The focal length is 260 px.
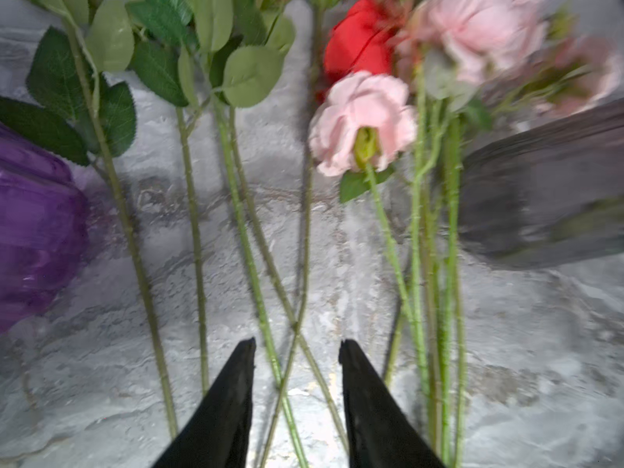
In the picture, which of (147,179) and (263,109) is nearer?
(147,179)

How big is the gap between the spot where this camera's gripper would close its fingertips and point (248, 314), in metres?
0.094

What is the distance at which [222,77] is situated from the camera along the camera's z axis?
0.169 meters

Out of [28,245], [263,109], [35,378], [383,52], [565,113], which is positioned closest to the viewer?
[28,245]

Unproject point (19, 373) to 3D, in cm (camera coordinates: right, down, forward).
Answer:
(-16.4, 7.3, 14.3)

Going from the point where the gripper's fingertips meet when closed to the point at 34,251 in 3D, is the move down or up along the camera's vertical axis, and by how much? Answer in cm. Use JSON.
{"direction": "up", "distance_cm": 3.8}

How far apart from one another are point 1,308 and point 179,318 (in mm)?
80

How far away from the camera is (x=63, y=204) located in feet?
0.422

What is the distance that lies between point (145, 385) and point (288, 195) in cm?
14.8

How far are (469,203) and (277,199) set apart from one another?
6.13 inches

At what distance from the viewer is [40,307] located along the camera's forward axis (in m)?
0.137

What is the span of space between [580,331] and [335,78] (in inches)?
12.29

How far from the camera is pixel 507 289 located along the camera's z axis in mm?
247

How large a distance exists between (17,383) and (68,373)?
2.4cm

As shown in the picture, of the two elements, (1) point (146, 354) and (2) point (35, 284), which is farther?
(1) point (146, 354)

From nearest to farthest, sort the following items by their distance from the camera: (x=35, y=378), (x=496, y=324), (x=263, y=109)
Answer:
(x=35, y=378) < (x=263, y=109) < (x=496, y=324)

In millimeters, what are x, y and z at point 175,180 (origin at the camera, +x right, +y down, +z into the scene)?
(-98, -36, 181)

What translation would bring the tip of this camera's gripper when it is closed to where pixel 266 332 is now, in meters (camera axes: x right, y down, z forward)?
(-0.026, 0.015, 0.081)

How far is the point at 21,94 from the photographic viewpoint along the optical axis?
0.527ft

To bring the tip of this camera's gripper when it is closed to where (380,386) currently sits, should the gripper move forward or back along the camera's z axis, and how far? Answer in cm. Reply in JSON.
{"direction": "back", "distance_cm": 2.6}

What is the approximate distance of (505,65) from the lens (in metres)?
0.164

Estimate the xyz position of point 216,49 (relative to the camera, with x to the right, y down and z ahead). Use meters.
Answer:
(-0.064, -0.115, 0.165)

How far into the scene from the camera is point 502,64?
0.537 feet

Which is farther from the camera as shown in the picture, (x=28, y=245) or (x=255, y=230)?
(x=255, y=230)

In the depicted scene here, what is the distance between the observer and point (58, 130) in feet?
0.454

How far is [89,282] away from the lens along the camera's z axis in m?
0.158

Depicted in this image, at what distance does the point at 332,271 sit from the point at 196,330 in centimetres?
10.2
